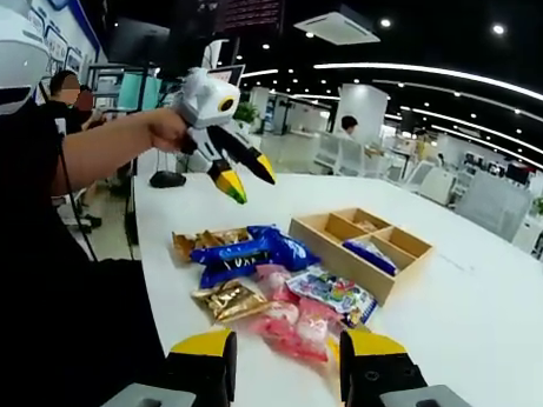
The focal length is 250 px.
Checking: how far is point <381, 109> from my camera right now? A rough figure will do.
about 485 centimeters
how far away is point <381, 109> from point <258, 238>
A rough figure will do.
about 554 centimeters
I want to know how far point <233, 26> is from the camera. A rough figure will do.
about 74 centimeters
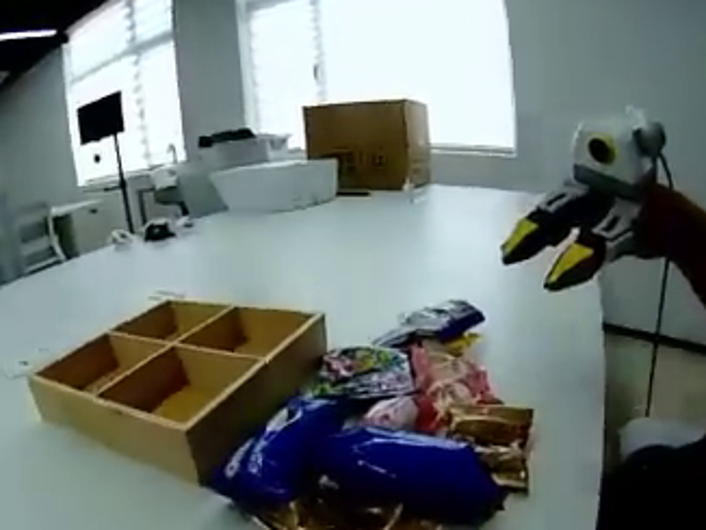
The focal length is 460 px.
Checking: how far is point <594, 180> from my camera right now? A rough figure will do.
about 36 centimeters
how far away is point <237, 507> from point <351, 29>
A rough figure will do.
about 279 centimeters
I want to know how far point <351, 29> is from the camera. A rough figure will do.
about 252 centimeters
